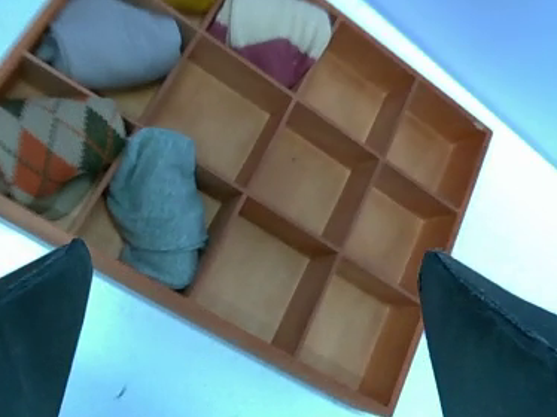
If this photo were cut into a left photo and a right photo, which one, left or right, would the orange tray at pixel x=395, y=386 mostly fit into?
right
Which way, right or left, should the robot turn its wrist to bring the rolled grey sock at pixel x=160, y=206 to the middle of the picture?
left
Would pushing the rolled grey sock at pixel x=160, y=206 toward the gripper mean moving it rightward in the camera's view?
yes
If y coordinates were measured upward from the bottom edge of the photo, which of the argyle roll at pixel x=43, y=139 or the rolled grey sock at pixel x=160, y=206 would have the smaller y?
the rolled grey sock
